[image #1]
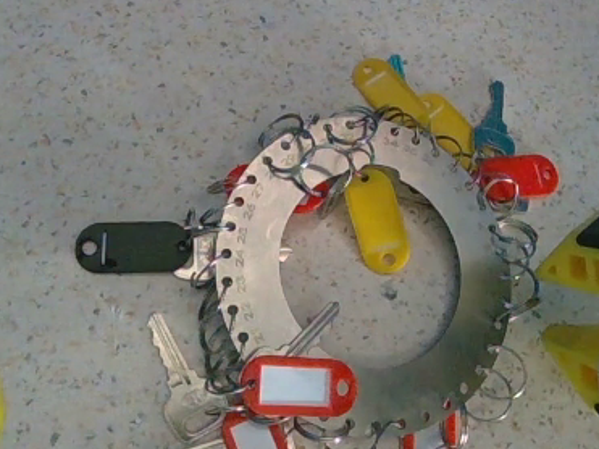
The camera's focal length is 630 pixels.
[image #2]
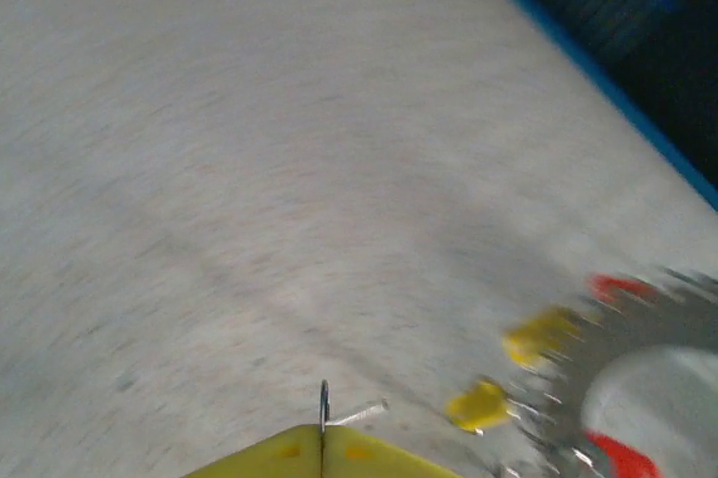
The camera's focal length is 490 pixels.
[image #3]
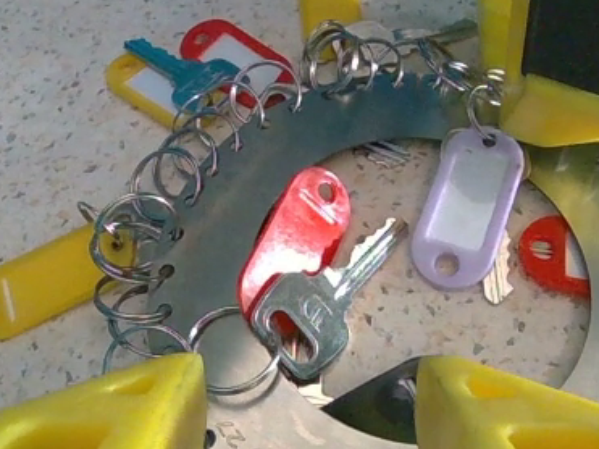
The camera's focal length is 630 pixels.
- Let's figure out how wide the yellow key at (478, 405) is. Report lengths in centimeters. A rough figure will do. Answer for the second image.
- 2 cm
